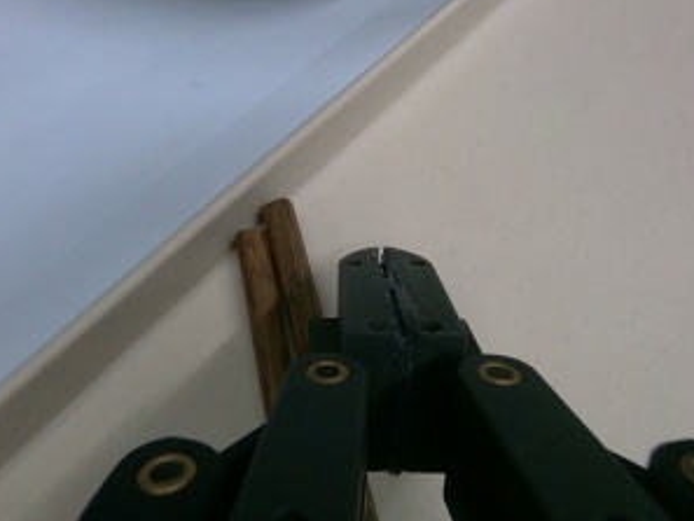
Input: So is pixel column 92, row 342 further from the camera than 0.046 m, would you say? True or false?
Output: True
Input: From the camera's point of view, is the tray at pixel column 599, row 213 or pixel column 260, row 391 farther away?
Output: tray at pixel column 599, row 213
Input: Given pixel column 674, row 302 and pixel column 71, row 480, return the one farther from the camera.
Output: pixel column 674, row 302
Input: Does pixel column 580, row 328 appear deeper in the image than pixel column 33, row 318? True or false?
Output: True
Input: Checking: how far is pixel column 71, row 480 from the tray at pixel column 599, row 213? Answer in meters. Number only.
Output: 0.144
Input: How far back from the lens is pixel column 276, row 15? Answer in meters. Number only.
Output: 0.155
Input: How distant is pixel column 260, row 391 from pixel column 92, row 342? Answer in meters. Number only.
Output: 0.035
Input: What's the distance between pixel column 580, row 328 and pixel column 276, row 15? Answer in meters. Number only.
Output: 0.126
